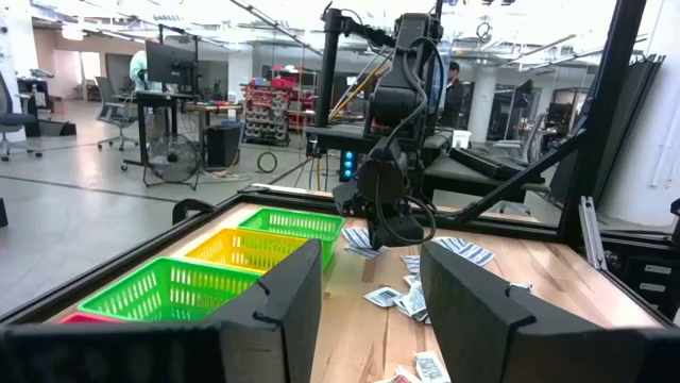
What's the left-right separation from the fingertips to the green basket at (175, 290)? left: 199 mm
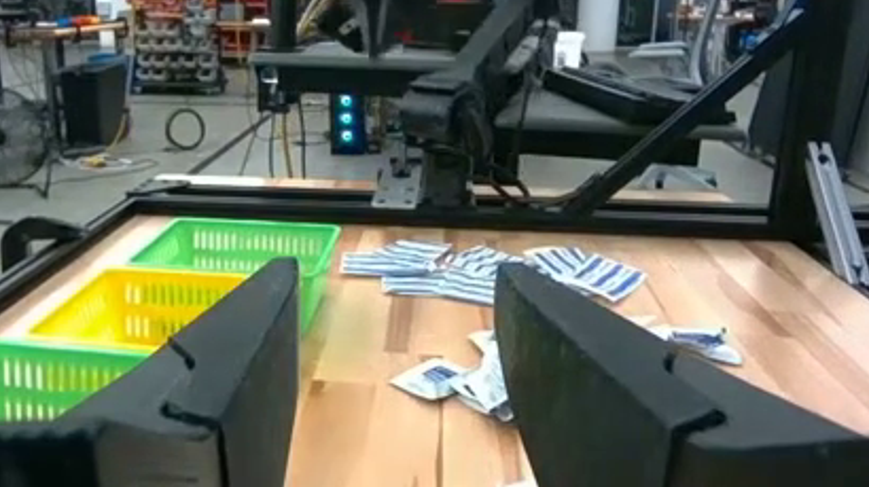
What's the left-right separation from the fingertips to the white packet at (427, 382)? right: 44 mm
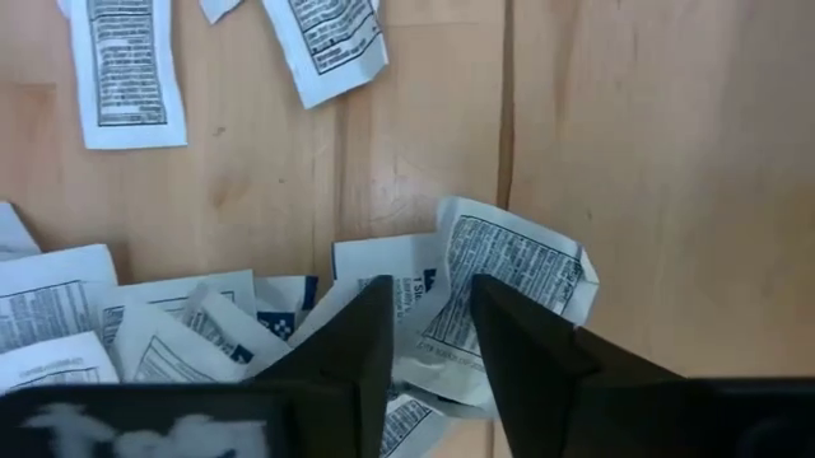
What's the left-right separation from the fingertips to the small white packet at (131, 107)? left: 90 mm
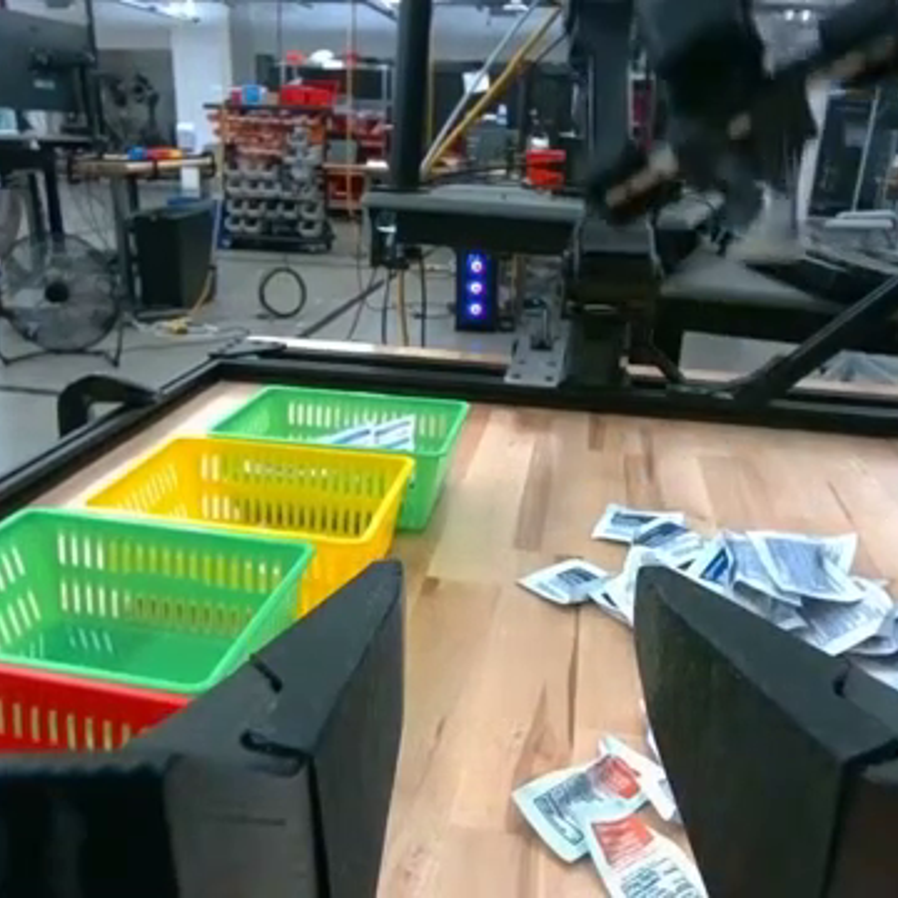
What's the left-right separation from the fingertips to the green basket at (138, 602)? left: 166 mm
